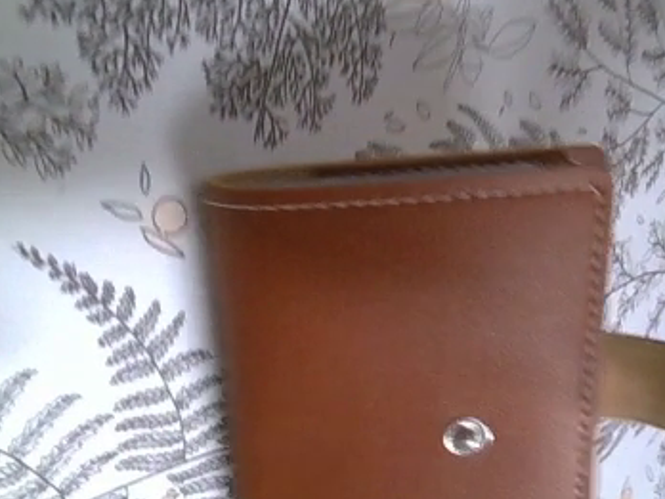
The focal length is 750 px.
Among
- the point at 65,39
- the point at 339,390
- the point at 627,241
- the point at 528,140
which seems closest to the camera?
the point at 65,39

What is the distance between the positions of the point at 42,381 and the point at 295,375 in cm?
4.5

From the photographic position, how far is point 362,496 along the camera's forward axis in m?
0.148

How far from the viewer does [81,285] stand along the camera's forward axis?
0.421 ft

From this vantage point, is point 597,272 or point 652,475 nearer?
point 597,272

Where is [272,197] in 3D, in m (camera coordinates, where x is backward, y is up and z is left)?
(-0.129, 0.009, 0.010)

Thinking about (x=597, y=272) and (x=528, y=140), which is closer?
(x=597, y=272)

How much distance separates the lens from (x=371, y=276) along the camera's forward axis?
13.2 cm

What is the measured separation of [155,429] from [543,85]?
143 millimetres

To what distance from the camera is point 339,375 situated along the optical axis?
0.139 metres

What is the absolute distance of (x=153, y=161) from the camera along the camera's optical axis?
5.29 inches

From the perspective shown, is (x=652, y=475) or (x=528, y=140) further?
(x=652, y=475)

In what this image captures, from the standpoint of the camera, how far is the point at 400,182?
128 millimetres

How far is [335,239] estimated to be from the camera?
0.428 ft

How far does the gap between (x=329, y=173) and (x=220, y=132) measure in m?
0.022

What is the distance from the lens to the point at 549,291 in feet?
0.435

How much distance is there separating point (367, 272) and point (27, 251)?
5.7cm

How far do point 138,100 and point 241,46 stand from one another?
2.4 cm

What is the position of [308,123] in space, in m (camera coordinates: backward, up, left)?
(-0.157, 0.026, 0.005)

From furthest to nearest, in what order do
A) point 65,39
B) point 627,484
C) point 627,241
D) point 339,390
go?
point 627,484 → point 627,241 → point 339,390 → point 65,39

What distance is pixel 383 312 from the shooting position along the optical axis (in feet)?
0.442

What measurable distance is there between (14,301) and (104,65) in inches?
1.63

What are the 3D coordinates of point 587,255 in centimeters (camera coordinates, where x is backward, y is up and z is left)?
(-13.0, -0.1, -4.5)
